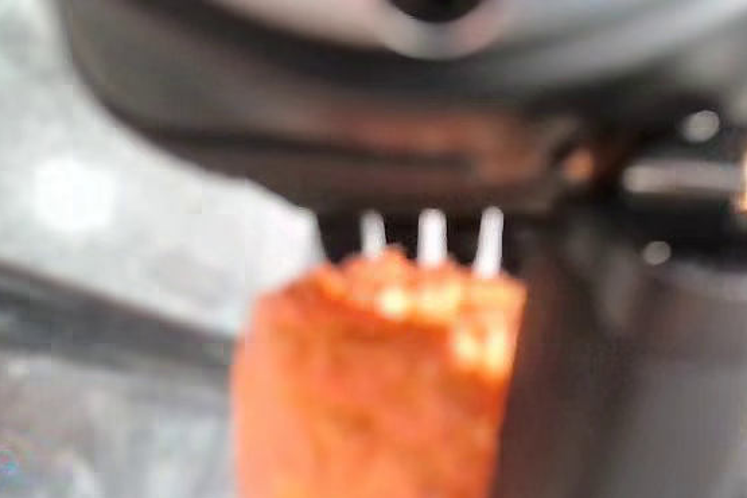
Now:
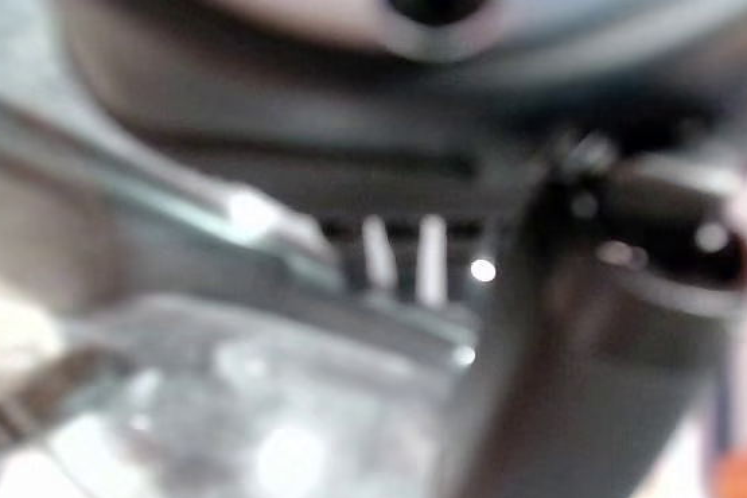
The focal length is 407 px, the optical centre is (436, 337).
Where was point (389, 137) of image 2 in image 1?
on the gripper
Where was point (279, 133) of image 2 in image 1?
on the gripper
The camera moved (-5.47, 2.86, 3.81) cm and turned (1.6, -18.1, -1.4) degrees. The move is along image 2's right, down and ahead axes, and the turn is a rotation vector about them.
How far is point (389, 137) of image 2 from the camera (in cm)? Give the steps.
In image 1: it moves with the camera, so can't triangulate
Depth ≈ 5.0 cm
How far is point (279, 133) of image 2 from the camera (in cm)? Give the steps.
In image 1: it moves with the camera, so can't triangulate
Depth ≈ 5.0 cm
